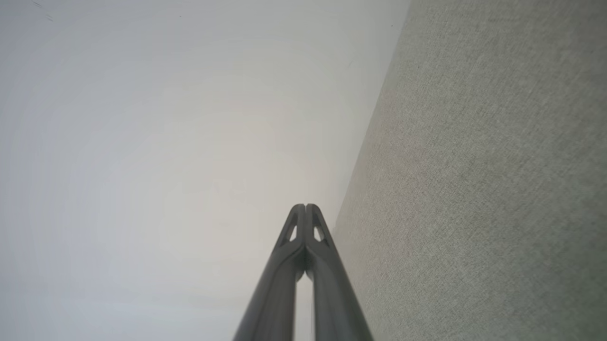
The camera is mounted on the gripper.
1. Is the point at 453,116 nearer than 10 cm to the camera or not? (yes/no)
No.
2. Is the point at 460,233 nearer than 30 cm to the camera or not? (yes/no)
Yes.
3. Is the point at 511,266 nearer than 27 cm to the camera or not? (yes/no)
Yes.
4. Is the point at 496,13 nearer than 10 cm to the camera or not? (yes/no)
No.
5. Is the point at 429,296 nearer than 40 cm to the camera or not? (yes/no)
Yes.
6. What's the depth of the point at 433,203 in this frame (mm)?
208
